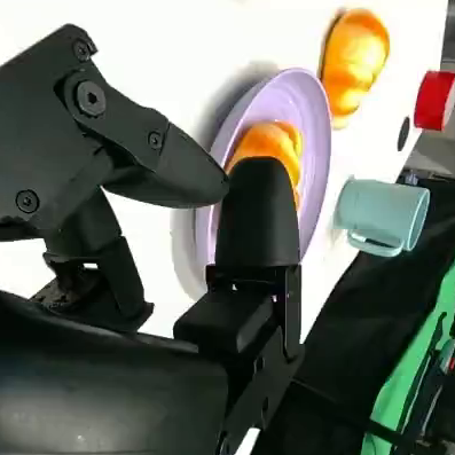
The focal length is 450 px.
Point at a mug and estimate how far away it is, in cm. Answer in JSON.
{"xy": [379, 216], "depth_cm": 53.7}
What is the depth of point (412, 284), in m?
1.00
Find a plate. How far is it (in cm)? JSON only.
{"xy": [308, 104], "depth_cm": 37.9}
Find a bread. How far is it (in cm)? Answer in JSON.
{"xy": [353, 55], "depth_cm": 39.6}
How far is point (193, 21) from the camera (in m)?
0.26
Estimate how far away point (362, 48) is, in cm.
39.6
